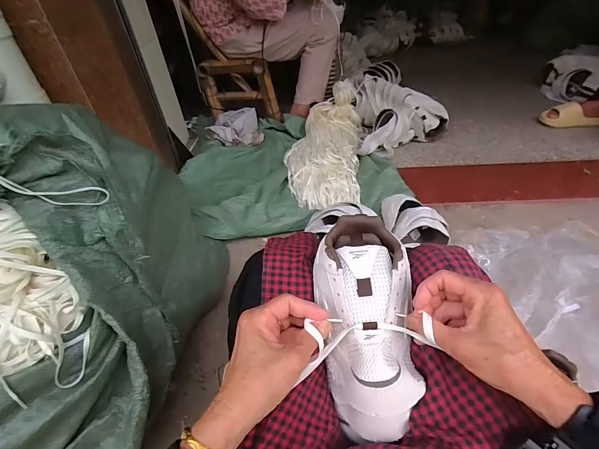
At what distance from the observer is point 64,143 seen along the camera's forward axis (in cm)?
50.5

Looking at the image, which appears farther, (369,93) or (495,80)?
(495,80)

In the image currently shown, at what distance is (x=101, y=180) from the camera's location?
52.5cm

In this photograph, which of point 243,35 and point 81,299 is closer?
point 81,299

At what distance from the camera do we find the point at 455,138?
4.110ft

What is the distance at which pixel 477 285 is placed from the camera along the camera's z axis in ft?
0.98

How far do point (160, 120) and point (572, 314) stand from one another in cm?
127.9

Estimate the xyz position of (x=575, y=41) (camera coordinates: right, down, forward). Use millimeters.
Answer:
(1488, -985, 1728)

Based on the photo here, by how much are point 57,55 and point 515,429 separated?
3.430ft

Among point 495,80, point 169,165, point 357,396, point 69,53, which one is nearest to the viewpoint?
point 357,396

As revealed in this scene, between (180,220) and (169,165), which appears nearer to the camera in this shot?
(180,220)

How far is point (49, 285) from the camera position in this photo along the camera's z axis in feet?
1.57

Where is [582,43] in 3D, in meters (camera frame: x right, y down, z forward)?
(1.512, -0.967, 1.715)

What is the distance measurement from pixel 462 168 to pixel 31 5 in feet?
3.94

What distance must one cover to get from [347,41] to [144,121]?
118.8 centimetres

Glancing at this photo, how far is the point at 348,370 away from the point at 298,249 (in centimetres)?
15.9

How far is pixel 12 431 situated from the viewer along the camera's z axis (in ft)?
1.45

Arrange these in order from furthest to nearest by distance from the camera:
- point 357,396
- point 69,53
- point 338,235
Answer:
point 69,53
point 338,235
point 357,396

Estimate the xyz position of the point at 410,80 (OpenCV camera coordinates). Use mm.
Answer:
(602, -782, 1756)

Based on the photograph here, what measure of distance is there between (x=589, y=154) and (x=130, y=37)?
1.51 m

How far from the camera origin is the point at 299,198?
40.89 inches

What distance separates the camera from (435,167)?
1.09 metres

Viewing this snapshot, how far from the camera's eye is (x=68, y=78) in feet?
2.57
